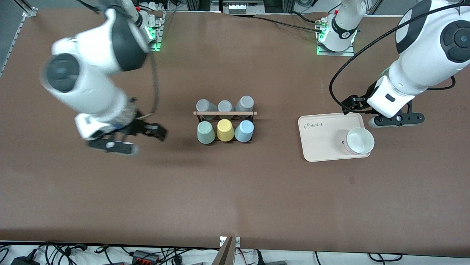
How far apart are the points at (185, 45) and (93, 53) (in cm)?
86.5
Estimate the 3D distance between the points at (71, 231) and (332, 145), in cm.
117.2
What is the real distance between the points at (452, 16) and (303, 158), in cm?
73.7
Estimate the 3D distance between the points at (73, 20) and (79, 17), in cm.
3.6
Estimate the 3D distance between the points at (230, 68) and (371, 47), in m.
0.762
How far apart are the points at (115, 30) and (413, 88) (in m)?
0.608
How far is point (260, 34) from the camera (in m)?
1.286
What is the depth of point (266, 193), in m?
1.030
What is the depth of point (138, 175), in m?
1.053
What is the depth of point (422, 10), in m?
0.454
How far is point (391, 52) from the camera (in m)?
1.262
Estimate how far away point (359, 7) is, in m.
0.995
